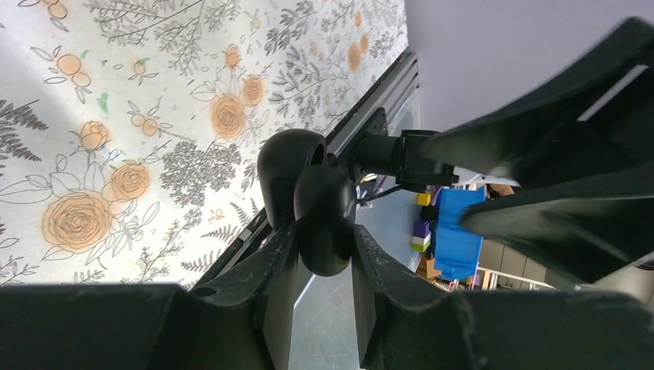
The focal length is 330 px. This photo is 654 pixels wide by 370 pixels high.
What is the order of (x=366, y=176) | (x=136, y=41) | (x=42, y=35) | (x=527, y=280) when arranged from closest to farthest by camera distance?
(x=42, y=35) < (x=136, y=41) < (x=366, y=176) < (x=527, y=280)

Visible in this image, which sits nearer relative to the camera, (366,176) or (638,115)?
(638,115)

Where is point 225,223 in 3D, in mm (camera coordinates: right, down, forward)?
(-102, 34, 327)

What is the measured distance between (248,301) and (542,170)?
20.4 cm

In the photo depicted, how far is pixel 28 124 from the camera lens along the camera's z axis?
0.617ft

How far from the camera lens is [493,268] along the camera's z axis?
4.17 m

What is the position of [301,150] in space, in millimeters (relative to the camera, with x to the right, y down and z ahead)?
(-10, -14, 124)

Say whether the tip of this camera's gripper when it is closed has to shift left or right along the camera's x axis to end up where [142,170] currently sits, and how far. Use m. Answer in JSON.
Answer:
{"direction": "left", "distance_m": 0.138}

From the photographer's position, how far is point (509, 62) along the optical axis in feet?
2.10

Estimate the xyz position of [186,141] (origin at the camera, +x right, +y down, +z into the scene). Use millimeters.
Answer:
(-119, -39, 276)

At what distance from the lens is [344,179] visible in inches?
4.69

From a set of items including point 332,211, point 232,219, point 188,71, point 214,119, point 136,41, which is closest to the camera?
point 332,211

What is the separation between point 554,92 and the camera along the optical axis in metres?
0.17

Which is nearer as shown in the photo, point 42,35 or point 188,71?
point 42,35

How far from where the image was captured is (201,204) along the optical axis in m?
0.30

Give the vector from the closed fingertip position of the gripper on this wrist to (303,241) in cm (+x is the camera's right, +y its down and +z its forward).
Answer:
(-0.7, 0.1, -2.3)

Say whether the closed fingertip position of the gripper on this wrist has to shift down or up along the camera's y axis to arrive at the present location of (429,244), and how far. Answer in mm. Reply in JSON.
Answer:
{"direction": "down", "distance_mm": 143}

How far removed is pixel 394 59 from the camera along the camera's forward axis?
0.62 m

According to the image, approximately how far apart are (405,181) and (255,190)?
22.9 cm

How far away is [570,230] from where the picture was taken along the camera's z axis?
0.15 m

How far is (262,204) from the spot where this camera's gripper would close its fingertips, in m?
0.23

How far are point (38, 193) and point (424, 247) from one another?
84.6 cm

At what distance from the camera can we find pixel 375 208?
642mm

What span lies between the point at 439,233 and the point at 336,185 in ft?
2.80

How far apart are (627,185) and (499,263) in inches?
179.79

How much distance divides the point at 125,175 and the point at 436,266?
909 millimetres

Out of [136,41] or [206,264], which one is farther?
[206,264]
